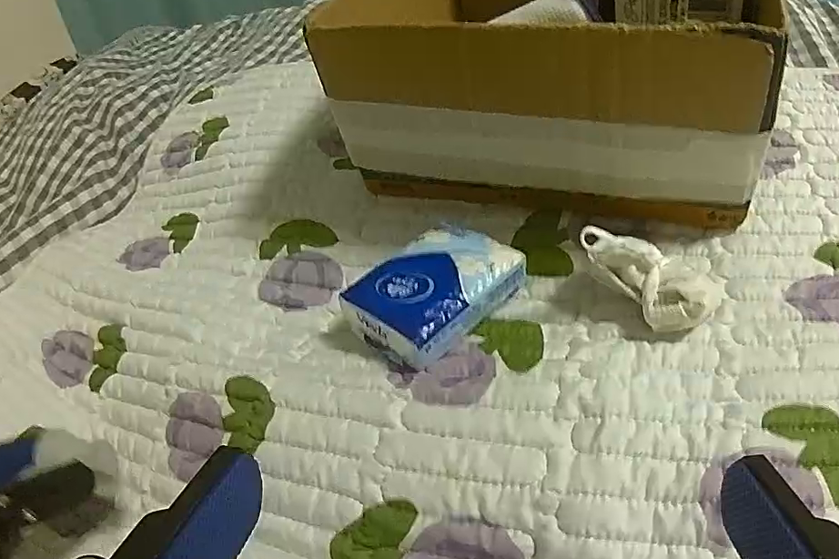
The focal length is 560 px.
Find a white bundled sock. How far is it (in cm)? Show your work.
Position in the image: (645, 277)
Edge pixels: (588, 263), (714, 310)
Apparent span = √((714 - 588)² + (310 - 263)²) = 134 px
Physical span ≈ 5.9 cm
Distance = focal length × physical span / apparent span = 560 × 5.9 / 134 = 24.7 cm
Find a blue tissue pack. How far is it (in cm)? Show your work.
Position in the image: (432, 296)
Edge pixels: (369, 342), (492, 239)
Apparent span = √((492 - 369)² + (342 - 239)²) = 160 px
Physical span ≈ 7.5 cm
Distance = focal length × physical span / apparent span = 560 × 7.5 / 160 = 26.2 cm
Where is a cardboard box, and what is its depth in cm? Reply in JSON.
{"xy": [547, 80], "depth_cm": 22.6}
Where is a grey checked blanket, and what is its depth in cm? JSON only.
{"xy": [39, 155], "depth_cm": 36.3}
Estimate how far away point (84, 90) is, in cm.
48.5
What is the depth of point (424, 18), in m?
0.350
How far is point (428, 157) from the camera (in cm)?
28.4
